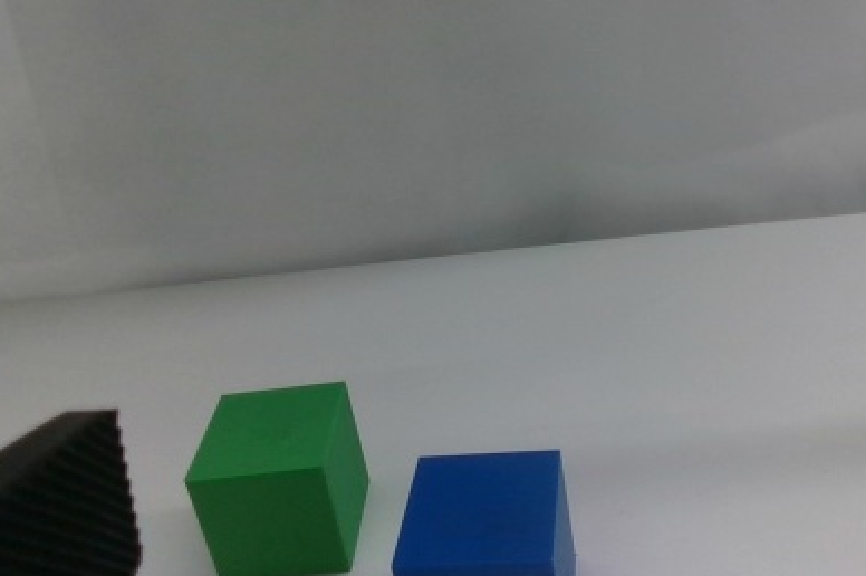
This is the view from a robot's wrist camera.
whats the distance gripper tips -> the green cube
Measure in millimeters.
263 mm

